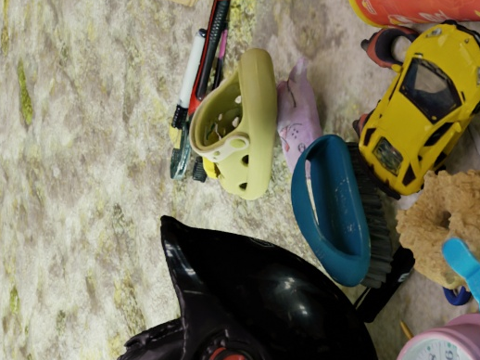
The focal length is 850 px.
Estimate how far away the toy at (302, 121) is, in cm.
78.8
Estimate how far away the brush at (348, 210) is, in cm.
69.8
